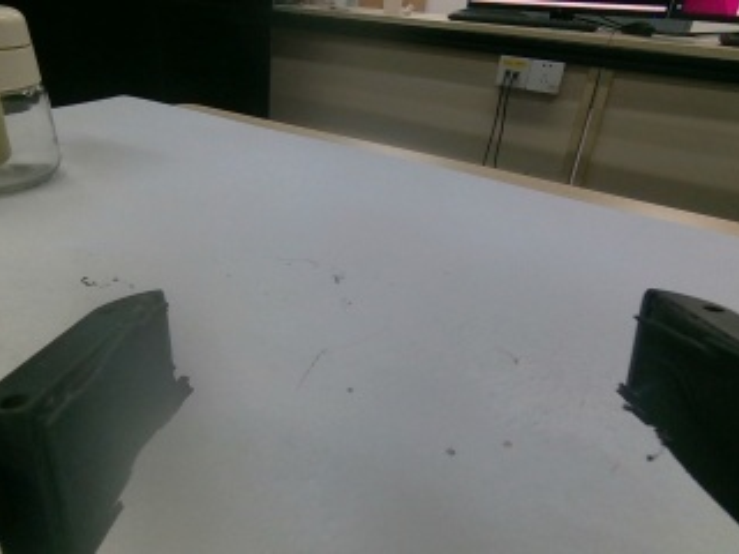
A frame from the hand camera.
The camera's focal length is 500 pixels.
Operator: Estimate the true distance between the socket located at 534,75 and point 229,455. I need it in cm. Just the number.
Robot: 141.0
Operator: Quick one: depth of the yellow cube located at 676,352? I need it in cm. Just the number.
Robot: not in this picture
